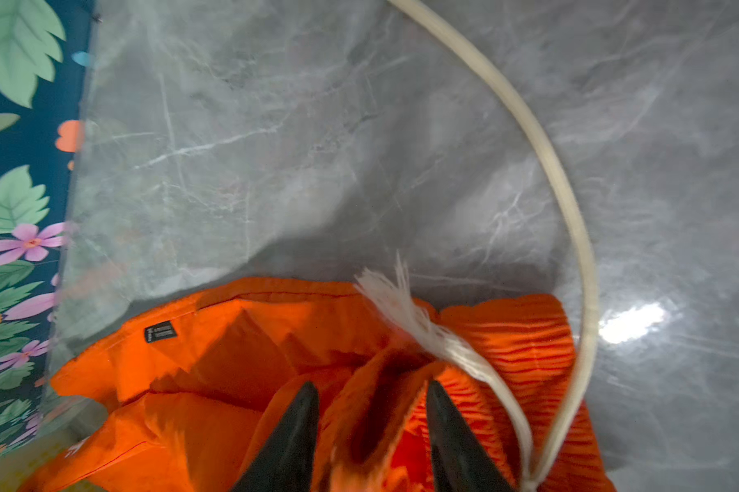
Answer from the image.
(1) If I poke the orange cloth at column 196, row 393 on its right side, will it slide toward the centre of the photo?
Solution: No
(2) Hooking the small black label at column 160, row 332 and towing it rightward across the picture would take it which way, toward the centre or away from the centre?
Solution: Toward the centre
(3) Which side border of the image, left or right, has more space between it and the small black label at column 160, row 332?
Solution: Right
